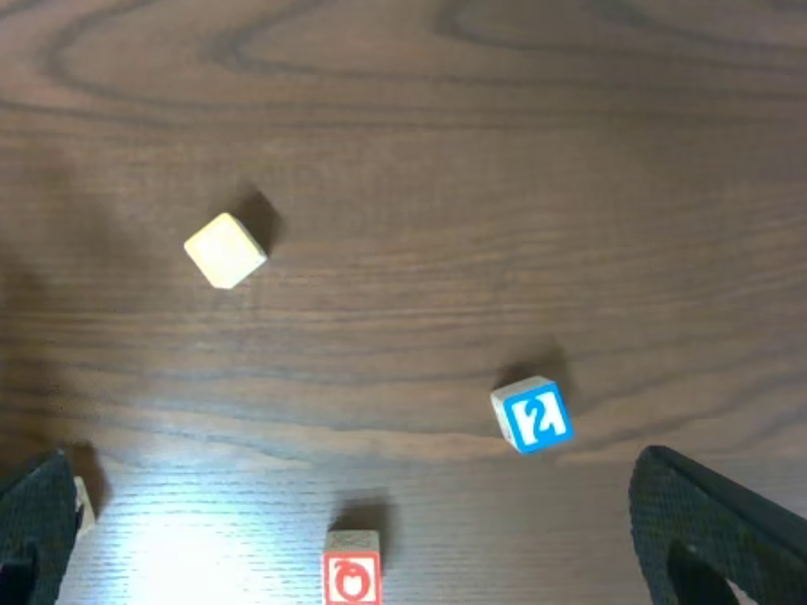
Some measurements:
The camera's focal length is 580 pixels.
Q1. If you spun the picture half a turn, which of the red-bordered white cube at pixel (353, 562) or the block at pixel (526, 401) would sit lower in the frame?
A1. The block.

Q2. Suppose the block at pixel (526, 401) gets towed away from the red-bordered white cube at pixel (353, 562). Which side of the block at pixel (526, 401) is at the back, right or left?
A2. Left.

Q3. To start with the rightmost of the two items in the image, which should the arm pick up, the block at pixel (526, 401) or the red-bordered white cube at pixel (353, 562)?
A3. The block.

